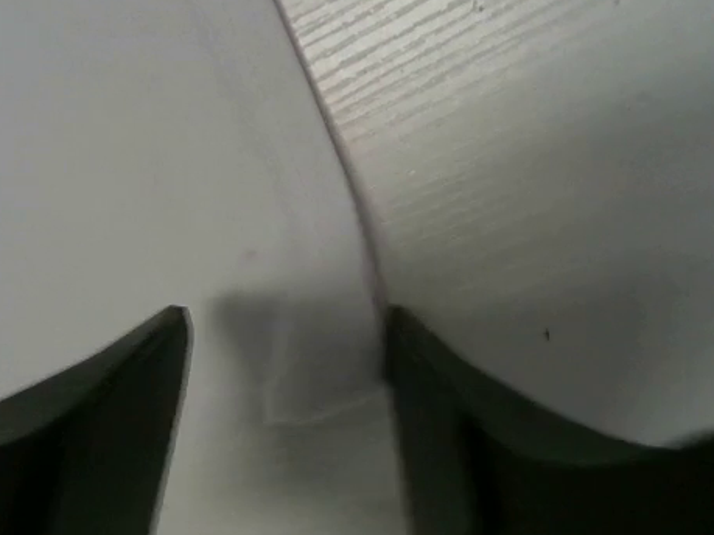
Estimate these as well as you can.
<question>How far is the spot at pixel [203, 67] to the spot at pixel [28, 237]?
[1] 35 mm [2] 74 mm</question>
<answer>[2] 74 mm</answer>
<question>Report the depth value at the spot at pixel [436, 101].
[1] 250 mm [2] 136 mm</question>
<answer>[2] 136 mm</answer>
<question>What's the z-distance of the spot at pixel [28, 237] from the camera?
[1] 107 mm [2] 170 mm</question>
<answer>[2] 170 mm</answer>
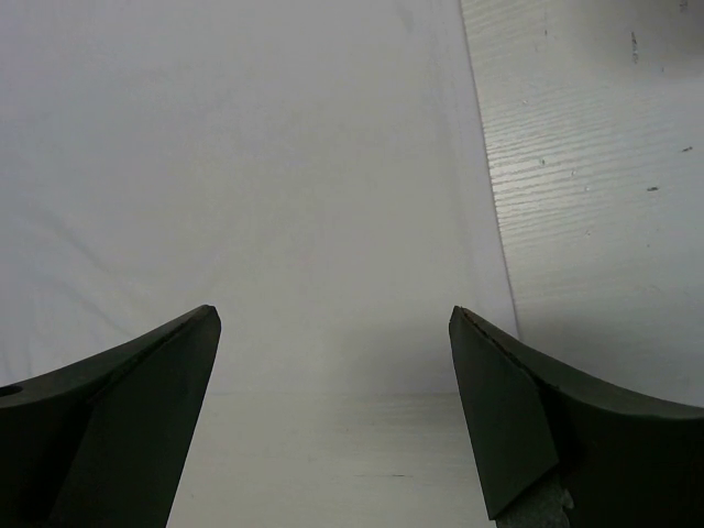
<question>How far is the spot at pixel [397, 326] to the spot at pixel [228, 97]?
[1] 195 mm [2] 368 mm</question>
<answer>[1] 195 mm</answer>
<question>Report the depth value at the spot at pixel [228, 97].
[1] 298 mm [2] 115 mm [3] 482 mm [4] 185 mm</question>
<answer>[1] 298 mm</answer>
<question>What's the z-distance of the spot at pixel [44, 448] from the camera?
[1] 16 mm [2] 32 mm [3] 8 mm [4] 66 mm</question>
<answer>[4] 66 mm</answer>
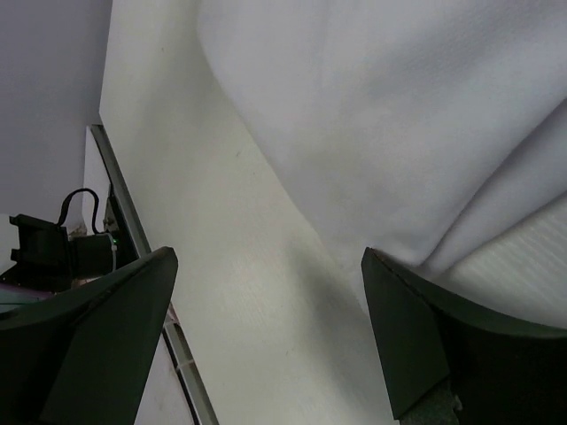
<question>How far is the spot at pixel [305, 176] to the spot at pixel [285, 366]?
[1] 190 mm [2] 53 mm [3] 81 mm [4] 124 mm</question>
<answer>[4] 124 mm</answer>
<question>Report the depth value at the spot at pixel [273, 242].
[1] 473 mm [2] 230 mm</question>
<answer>[2] 230 mm</answer>
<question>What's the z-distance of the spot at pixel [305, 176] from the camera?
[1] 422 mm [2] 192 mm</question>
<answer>[2] 192 mm</answer>
